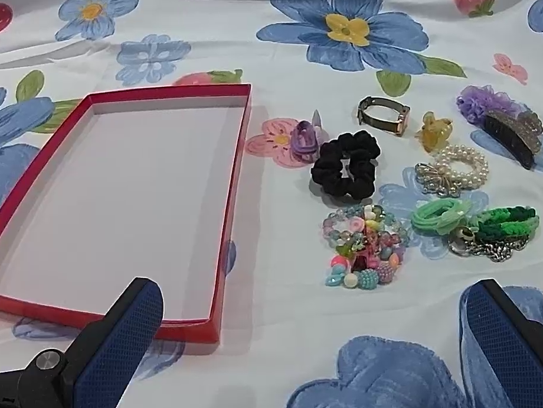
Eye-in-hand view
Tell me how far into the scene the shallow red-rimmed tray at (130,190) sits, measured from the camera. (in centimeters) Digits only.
29.6
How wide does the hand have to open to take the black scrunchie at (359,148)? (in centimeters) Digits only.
5.0
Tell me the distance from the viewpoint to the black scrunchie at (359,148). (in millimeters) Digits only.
335
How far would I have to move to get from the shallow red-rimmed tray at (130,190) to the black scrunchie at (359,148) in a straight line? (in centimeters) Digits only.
21.3
